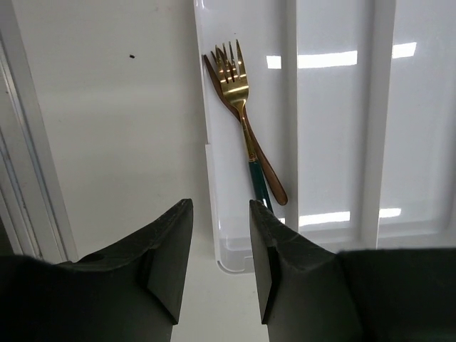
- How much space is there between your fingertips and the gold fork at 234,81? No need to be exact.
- 14 cm.
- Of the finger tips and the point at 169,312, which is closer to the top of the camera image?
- The finger tips.
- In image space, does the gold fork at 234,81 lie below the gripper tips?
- No.
